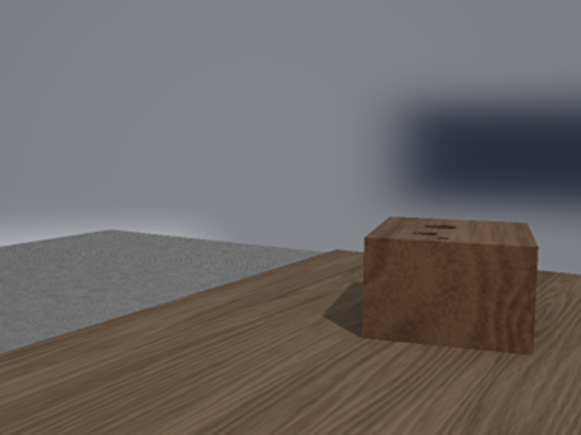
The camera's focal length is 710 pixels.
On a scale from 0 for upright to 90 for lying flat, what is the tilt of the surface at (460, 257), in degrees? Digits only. 0
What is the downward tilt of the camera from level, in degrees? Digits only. 7
